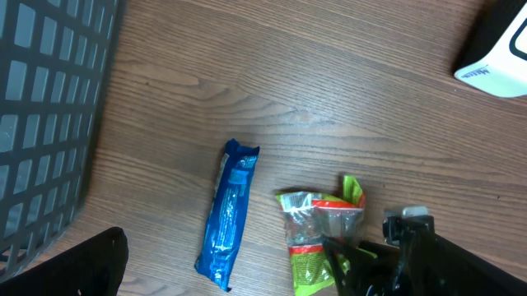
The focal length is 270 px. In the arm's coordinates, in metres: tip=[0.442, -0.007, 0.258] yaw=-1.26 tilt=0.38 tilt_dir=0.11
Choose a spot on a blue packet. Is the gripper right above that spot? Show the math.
Blue packet: at (226, 221)
Where the gripper would land: (248, 160)
Gap right in the image ~ -0.026 m
Gap up in the image ~ -0.076 m
Image right, in the arm's axes = (cos(yaw), sin(yaw)) = (cos(-1.26), sin(-1.26)) = (0.306, -0.952)
Image up, in the arm's axes = (-sin(yaw), cos(yaw)) = (0.952, 0.306)
Move = gap right * image right + gap up * image up = -0.026 * (0.306, -0.952) + (-0.076) * (0.952, 0.306) = (-0.080, 0.001) m
New position = tip + move = (0.442, -0.007) + (-0.080, 0.001) = (0.362, -0.006) m
Distance to move = sqrt((-0.080)**2 + 0.001**2) = 0.080 m
Lined up (within 0.02 m)? 0.080 >= 0.02, so no
